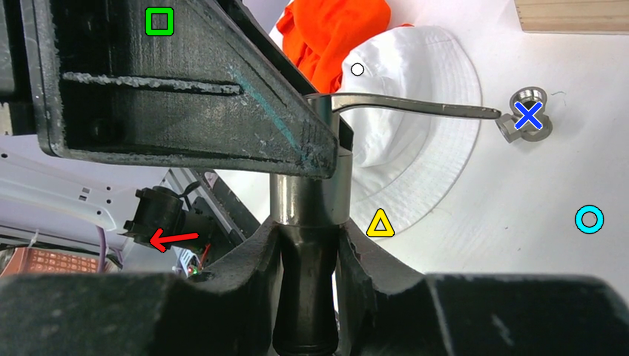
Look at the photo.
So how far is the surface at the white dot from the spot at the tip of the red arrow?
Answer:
Roughly 0.385 m.
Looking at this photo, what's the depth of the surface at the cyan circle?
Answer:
Depth: 0.249 m.
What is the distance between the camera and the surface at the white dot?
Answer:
Estimated at 0.374 m.
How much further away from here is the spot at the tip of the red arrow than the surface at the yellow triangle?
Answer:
The spot at the tip of the red arrow sits 0.130 m further back.
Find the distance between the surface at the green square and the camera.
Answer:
Roughly 0.089 m.
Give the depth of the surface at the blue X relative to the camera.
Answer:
Approximately 0.260 m.
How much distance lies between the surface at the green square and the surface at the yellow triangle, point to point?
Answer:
I get 0.301 m.
